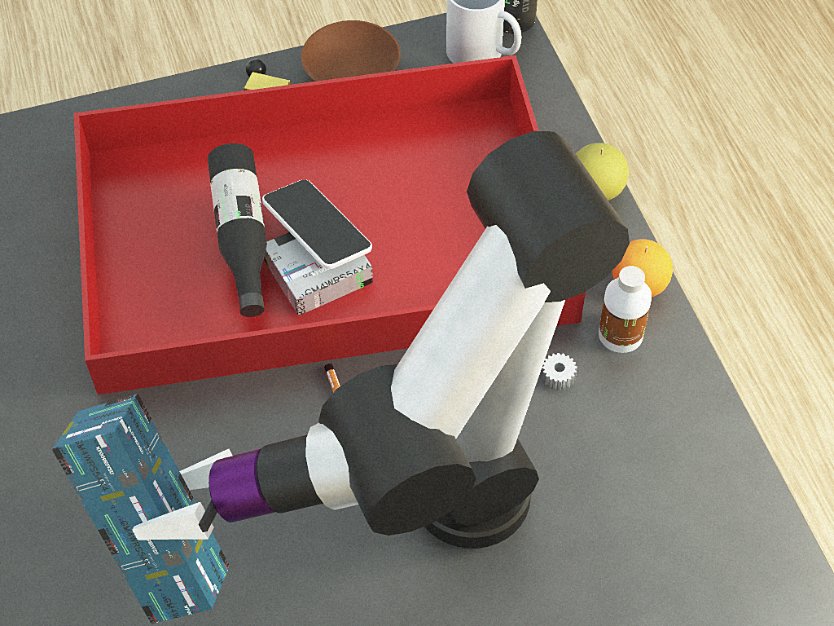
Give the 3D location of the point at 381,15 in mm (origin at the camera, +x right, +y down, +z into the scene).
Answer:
(-78, -656, 3098)

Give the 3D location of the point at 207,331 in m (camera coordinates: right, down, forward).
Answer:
(-0.261, 0.023, 1.743)

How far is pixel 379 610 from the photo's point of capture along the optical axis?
5.020 ft

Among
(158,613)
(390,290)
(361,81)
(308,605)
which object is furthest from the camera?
(361,81)

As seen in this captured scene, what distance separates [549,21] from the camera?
308.3 centimetres

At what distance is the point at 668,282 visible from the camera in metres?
1.74

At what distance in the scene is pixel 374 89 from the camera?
1914mm

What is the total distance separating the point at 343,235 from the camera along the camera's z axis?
1.77m

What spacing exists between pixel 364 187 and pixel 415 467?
761 mm

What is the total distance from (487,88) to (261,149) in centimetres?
32.5

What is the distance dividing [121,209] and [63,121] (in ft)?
0.62

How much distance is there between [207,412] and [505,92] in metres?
0.64

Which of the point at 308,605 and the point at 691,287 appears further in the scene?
the point at 691,287

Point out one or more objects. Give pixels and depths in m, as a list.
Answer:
- box (133, 495): 1.283 m
- gear (563, 373): 1.684 m

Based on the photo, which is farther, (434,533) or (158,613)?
(434,533)

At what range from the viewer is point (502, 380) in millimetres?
1362

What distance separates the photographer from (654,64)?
300.4cm

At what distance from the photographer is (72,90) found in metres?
2.97
